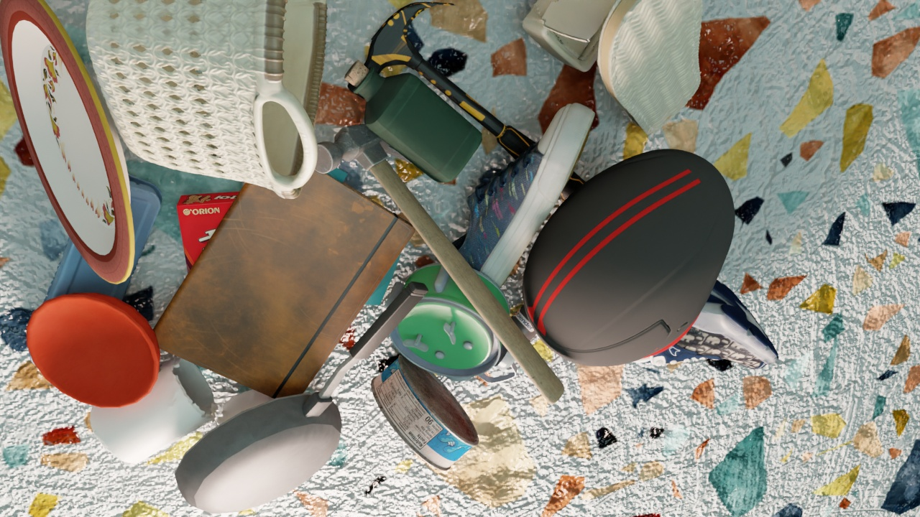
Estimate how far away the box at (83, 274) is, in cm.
64.0
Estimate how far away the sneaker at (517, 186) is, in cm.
66.8
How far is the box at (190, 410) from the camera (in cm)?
68.6
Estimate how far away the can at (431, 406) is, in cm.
72.8
